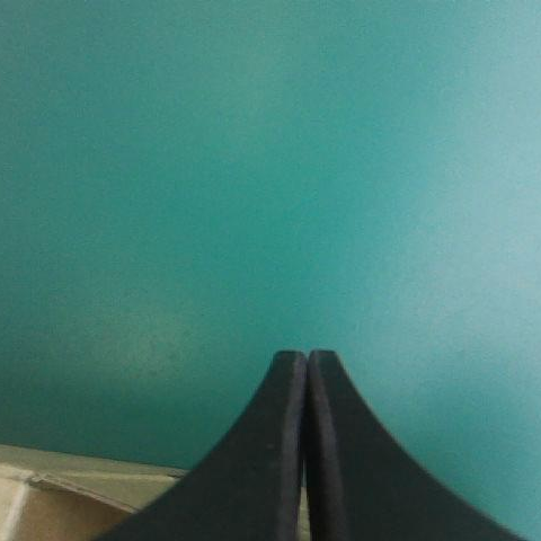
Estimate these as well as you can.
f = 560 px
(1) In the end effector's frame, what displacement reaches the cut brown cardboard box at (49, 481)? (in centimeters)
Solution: left: 6 cm, down: 2 cm, back: 0 cm
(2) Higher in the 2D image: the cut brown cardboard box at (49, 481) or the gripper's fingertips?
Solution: the gripper's fingertips
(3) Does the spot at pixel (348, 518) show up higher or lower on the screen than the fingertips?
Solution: lower
